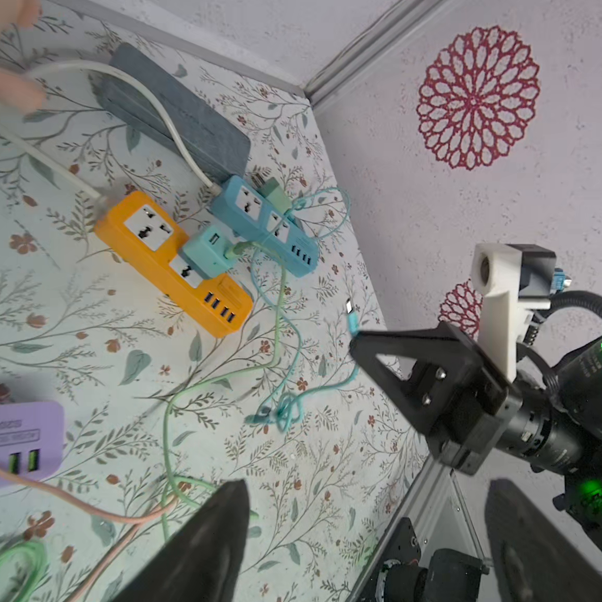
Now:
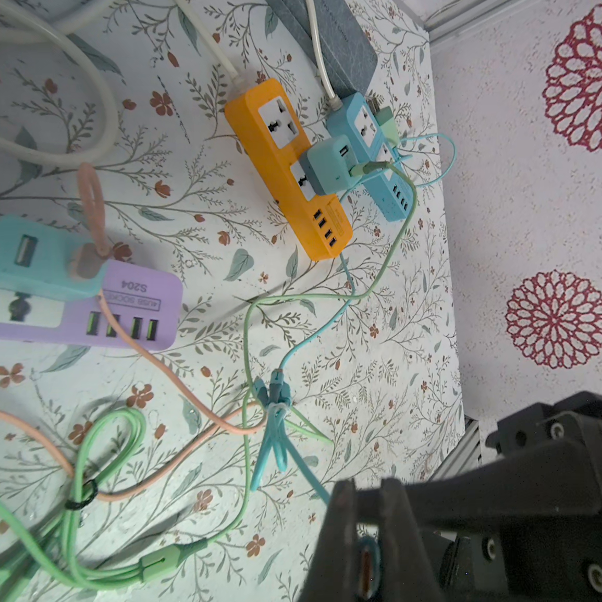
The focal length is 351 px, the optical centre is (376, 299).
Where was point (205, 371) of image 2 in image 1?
[112, 479]
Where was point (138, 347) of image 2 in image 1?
[24, 480]
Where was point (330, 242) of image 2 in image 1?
[228, 318]
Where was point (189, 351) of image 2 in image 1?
[90, 464]
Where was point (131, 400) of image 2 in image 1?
[28, 532]
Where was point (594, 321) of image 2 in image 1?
hidden
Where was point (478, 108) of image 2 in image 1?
[370, 152]
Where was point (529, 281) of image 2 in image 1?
[451, 294]
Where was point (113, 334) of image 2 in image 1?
out of view
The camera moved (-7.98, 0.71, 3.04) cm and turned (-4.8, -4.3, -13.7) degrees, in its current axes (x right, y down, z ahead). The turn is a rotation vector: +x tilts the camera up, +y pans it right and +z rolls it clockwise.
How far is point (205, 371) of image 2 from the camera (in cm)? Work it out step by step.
Same point in image 1: (112, 479)
Lens distortion: small, but non-square pixels can throw off triangulation
Depth by eye ~ 27.8 cm
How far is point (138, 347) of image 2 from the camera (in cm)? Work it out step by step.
Same point in image 1: (24, 480)
Lens distortion: small, but non-square pixels can throw off triangulation
Depth by eye ~ 21.5 cm
